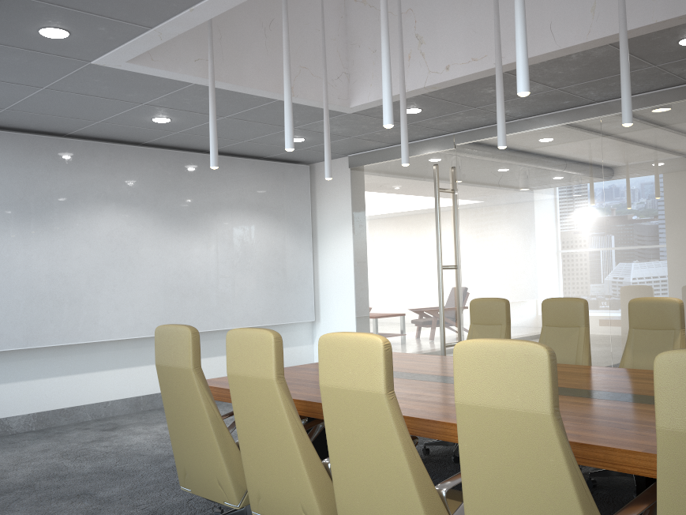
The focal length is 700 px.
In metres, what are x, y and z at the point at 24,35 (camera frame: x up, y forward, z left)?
(1.62, 5.11, 2.31)

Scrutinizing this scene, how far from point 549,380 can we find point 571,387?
217 cm

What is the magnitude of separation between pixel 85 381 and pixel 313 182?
466 cm

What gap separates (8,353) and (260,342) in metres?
5.56

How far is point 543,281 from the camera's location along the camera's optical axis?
8330 millimetres

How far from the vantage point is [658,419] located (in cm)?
224

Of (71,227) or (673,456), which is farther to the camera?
(71,227)

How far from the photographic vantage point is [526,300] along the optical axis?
8501 millimetres

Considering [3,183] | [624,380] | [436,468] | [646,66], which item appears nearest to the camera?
[624,380]

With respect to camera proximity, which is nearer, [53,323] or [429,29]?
[429,29]

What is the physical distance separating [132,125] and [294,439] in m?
5.59

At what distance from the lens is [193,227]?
963 cm

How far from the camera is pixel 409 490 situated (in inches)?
124

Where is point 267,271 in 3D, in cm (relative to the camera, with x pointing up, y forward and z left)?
(-21, 1048, 113)

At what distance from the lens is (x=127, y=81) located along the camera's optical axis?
20.9 ft

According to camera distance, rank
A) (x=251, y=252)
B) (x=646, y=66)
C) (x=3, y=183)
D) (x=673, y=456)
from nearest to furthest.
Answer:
1. (x=673, y=456)
2. (x=646, y=66)
3. (x=3, y=183)
4. (x=251, y=252)

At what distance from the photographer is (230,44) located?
6525 mm

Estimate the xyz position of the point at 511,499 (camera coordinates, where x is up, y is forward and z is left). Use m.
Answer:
(-0.95, 2.75, -0.66)

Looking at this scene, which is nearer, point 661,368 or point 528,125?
point 661,368

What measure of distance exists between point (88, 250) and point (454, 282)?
4658 mm

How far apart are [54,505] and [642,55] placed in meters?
6.10

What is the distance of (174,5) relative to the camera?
4.65 metres

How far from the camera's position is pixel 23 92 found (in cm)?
660
